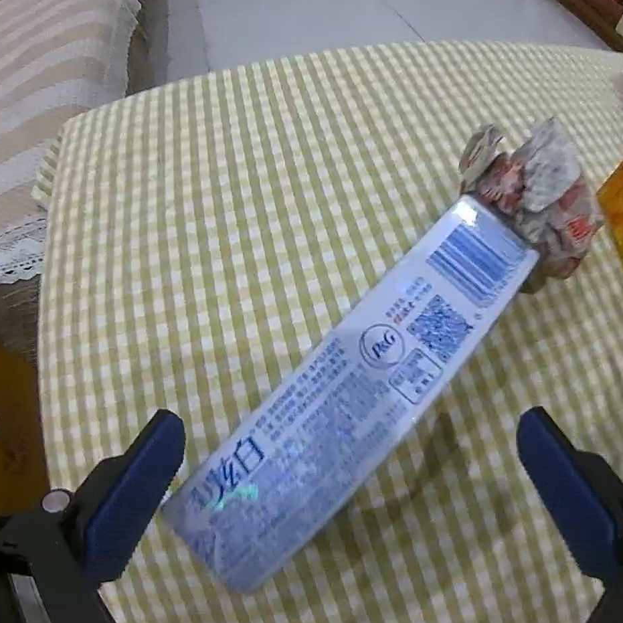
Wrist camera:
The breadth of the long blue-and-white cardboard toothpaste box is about 36 millimetres.
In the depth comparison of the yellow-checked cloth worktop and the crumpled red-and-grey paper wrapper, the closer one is the crumpled red-and-grey paper wrapper.
